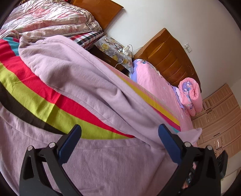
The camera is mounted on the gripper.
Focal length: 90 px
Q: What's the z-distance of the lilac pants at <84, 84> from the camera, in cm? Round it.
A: About 22 cm.
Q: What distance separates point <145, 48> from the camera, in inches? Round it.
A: About 45 in.
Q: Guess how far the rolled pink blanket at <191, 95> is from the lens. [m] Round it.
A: About 1.14 m.
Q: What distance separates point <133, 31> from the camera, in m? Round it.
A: About 1.08 m.
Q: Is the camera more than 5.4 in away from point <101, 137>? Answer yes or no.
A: Yes.
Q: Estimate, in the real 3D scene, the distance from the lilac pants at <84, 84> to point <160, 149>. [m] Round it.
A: About 0.33 m.
